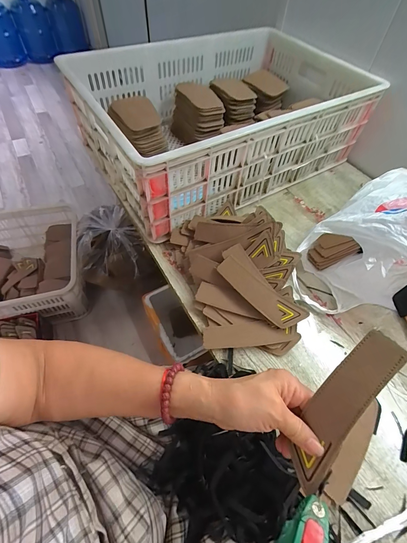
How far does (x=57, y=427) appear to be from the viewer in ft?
1.025

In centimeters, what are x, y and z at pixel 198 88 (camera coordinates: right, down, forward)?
(-1.5, -54.1, 78.8)

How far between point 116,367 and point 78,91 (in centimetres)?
55.4

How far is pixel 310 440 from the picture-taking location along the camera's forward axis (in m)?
0.249

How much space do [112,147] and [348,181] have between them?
60.1 centimetres

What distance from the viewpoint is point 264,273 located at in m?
0.449

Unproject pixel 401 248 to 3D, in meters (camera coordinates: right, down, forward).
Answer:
(0.284, -0.033, 0.382)

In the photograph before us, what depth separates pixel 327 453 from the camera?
9.57 inches

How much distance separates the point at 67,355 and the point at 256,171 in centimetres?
48.2

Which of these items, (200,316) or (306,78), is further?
(306,78)

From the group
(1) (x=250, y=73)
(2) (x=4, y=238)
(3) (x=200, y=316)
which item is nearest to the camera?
(3) (x=200, y=316)

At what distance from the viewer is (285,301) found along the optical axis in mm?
421

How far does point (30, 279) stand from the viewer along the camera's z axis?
1.004 meters

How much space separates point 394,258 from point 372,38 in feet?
2.879

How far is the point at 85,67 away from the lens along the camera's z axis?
24.40 inches

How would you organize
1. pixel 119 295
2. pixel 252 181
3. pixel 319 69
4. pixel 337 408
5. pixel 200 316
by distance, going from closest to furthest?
pixel 337 408, pixel 200 316, pixel 252 181, pixel 319 69, pixel 119 295

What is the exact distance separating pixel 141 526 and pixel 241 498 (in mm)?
115

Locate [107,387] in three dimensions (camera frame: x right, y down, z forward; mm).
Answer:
(-97, 117, 269)

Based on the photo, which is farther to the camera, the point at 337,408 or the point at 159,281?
the point at 159,281

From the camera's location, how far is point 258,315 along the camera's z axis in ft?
1.415

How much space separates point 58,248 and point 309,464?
114.7 centimetres

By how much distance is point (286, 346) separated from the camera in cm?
41.9
